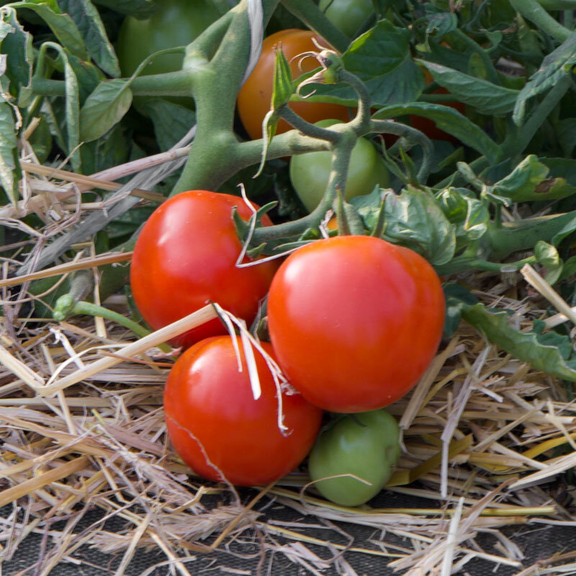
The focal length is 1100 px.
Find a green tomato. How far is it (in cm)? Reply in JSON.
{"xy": [322, 166], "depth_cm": 53.0}
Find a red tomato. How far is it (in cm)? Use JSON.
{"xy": [354, 321], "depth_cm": 41.8}
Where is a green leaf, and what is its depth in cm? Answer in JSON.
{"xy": [448, 125], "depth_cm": 51.8}
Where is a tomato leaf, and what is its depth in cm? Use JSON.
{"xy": [70, 106], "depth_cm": 52.4}
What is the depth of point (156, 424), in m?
0.50
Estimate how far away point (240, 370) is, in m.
0.45
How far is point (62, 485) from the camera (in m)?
0.47
